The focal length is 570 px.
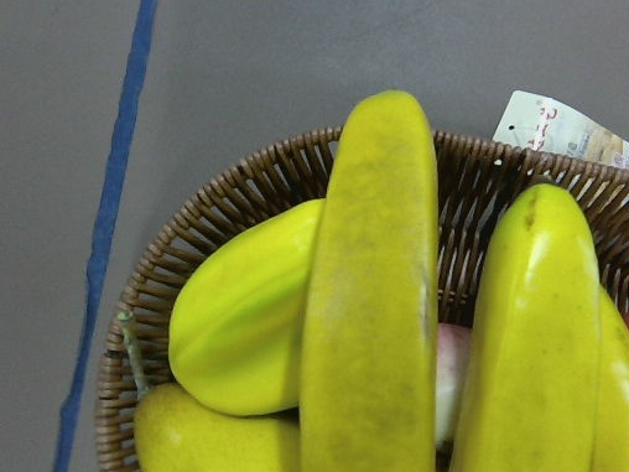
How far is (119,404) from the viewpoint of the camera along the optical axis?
0.235 meters

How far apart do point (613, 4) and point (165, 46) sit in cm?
22.8

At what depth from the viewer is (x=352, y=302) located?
166 mm

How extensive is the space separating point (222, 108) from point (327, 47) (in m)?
0.061

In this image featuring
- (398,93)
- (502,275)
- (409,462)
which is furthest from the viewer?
(398,93)

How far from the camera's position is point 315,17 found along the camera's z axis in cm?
28.4

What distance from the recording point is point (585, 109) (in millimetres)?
280

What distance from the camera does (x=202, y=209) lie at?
0.777 ft

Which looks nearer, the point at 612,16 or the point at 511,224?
the point at 511,224

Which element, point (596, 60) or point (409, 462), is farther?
point (596, 60)

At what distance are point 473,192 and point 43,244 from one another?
0.672ft

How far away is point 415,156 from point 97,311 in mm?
177

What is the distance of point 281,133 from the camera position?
281 millimetres

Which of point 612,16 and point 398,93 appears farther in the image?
point 612,16

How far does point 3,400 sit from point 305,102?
0.203m

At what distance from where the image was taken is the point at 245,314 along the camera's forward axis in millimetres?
206

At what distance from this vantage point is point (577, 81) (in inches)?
11.04

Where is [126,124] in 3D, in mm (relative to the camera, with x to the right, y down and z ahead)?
(-93, -55, 283)

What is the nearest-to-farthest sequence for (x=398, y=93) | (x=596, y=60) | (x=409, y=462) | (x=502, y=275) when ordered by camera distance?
(x=409, y=462) → (x=502, y=275) → (x=398, y=93) → (x=596, y=60)

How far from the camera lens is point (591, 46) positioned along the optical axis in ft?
0.922

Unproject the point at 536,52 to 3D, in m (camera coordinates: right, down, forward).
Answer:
(0.112, -0.092, 0.281)

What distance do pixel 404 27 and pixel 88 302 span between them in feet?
0.674

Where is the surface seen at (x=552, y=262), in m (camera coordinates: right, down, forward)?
(0.074, 0.008, 0.175)
